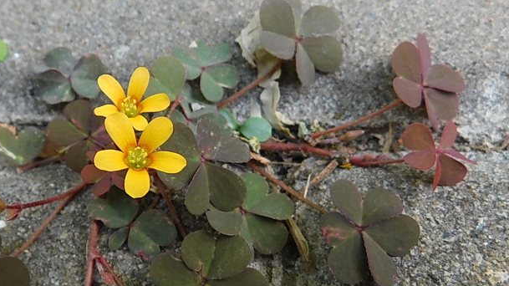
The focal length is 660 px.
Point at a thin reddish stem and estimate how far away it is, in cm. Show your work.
Pixel: (358, 120)
Edge pixels: (310, 138), (402, 102)
Size in pixels = √((402 - 310)² + (138 - 102)²) = 99 px
Actual size ≈ 1.3 cm
Distance from the camera = focal length × actual size / size in pixels = 660 × 1.3 / 99 = 8.7 cm
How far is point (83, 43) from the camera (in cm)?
10.1
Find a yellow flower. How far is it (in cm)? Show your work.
Pixel: (138, 152)
Edge pixels: (104, 125), (183, 167)
Size in pixels = √((183 - 104)² + (167 - 125)²) = 89 px
Actual size ≈ 1.0 cm
Distance from the camera = focal length × actual size / size in pixels = 660 × 1.0 / 89 = 7.4 cm
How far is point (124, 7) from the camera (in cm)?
10.3
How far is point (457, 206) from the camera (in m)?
0.08
